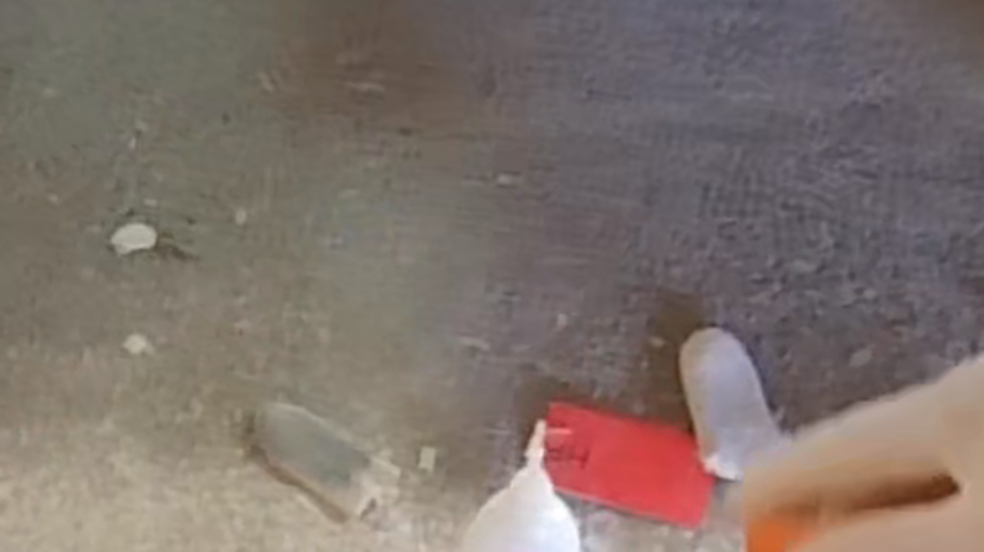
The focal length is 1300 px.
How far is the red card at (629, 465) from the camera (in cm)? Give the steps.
Endpoints: (544, 445), (714, 485)
Real size ≈ 7.3 cm
Apparent size = √((714 - 544)² + (485 - 445)²) = 175 px
Distance from the camera = focal length · real size / apparent size = 1300 · 7.3 / 175 = 54.2 cm
